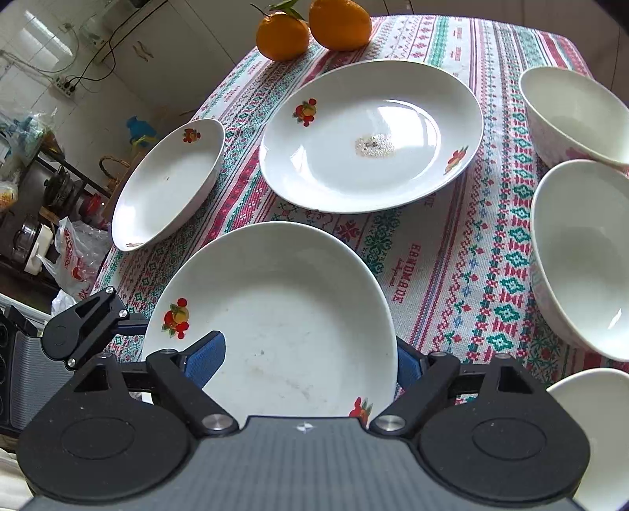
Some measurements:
Input: Relative to the camera, is the point at [109, 267] farther off than the point at [175, 60]? Return a boolean.
Output: false
Input: camera to the point at [150, 253] distance pls
Use cm. Roughly is fine. Leave out the unit.
Output: 30
Input: Going by depth from the camera, is the point at [286, 302] the nearer one relative to the point at [160, 52]? Return a boolean.
Output: true
